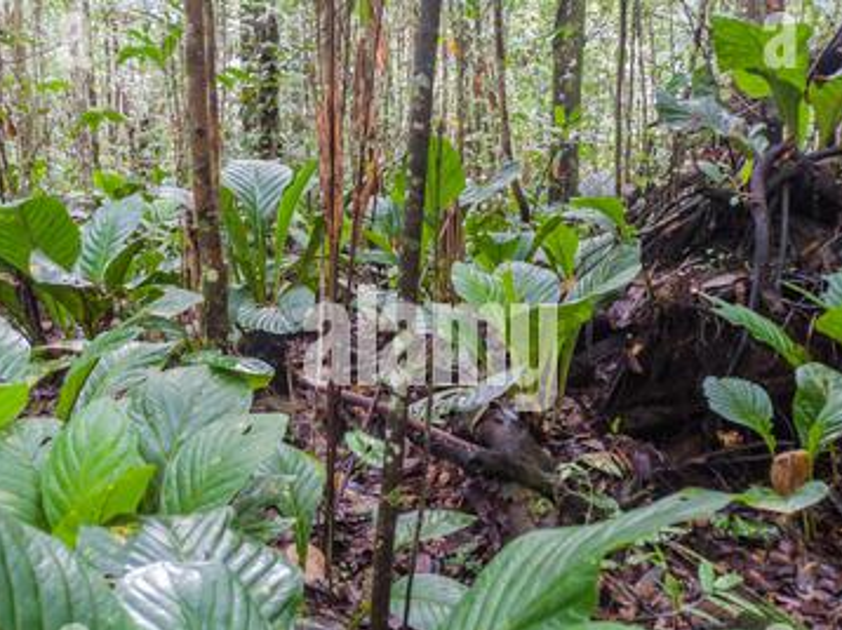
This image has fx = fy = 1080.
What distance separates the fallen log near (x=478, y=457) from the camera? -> 368 centimeters
